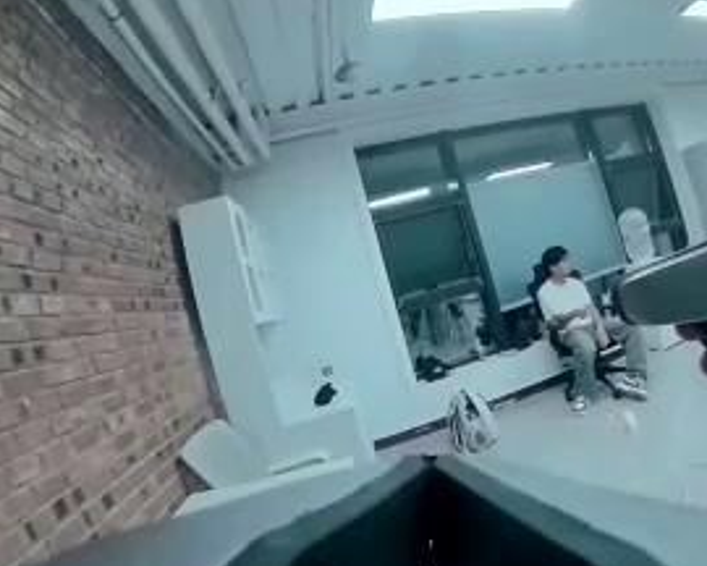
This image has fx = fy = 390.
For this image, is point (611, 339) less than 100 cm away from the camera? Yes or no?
No
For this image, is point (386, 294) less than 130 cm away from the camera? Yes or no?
No
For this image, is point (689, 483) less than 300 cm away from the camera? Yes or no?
Yes
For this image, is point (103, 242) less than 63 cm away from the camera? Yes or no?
No
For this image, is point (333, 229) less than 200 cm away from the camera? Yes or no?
No
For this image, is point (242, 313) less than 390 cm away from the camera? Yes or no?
Yes
